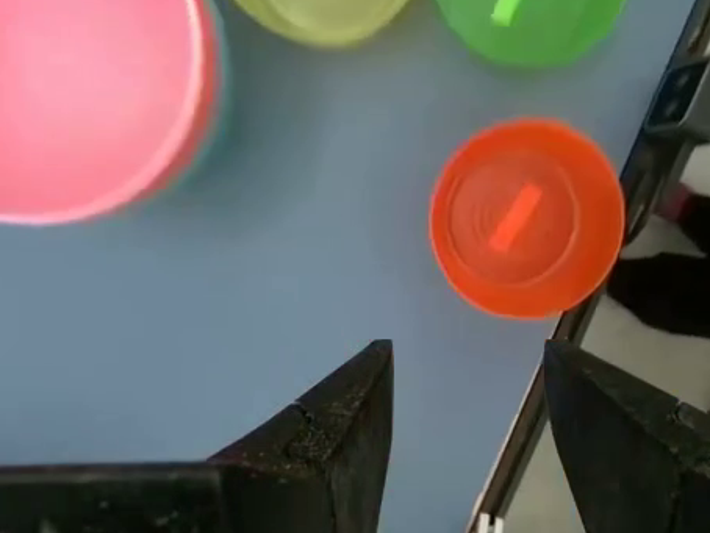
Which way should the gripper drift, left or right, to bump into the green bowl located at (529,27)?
Right

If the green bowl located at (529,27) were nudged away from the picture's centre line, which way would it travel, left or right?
Right

